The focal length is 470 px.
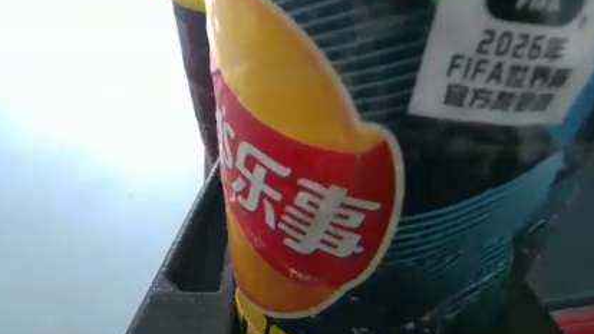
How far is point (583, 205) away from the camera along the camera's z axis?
0.323 meters

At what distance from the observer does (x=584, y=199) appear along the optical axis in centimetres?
32.7

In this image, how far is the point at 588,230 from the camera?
0.308 meters

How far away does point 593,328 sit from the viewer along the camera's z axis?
265 millimetres
